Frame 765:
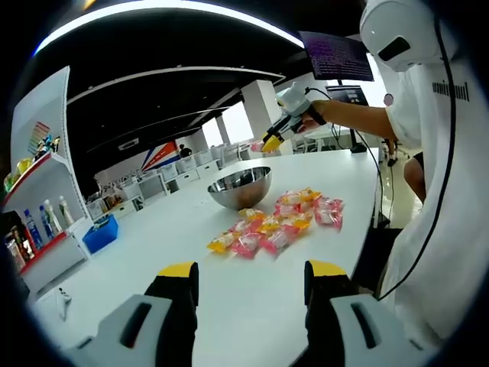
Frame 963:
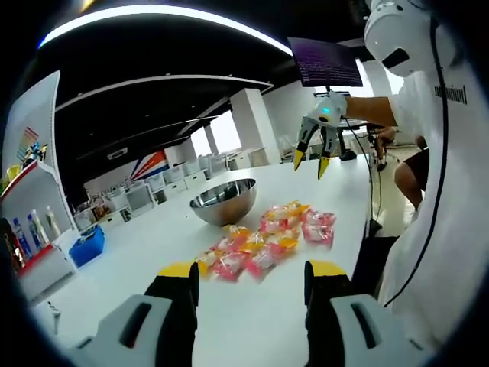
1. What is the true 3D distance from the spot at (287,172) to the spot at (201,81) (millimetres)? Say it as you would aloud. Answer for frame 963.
three thousand four hundred ninety-four millimetres
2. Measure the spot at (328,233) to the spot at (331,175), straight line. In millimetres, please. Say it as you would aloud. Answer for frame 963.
three hundred seventy-six millimetres
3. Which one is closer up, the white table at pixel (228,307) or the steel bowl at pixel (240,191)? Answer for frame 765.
the white table
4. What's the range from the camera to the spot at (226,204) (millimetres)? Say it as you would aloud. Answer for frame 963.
three hundred sixty-one millimetres
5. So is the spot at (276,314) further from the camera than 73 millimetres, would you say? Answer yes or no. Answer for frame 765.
yes
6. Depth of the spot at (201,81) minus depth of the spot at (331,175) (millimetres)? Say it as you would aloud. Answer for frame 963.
two thousand four hundred seventy-two millimetres
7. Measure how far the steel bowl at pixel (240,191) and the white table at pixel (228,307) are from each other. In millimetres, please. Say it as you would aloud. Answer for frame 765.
two hundred sixty-five millimetres
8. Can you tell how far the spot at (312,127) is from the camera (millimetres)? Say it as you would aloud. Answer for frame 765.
four hundred thirteen millimetres
